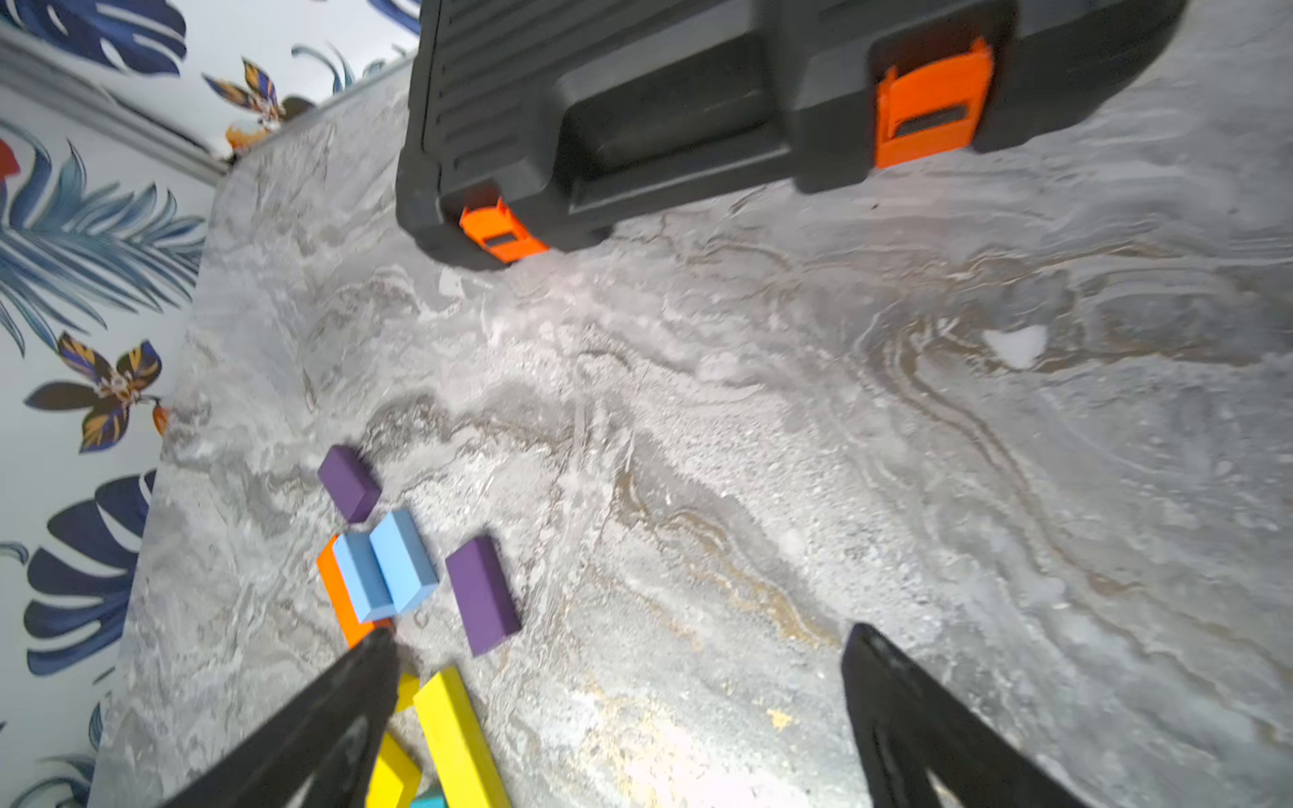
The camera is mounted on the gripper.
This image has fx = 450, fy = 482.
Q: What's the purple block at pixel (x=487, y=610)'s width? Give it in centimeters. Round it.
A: 3 cm
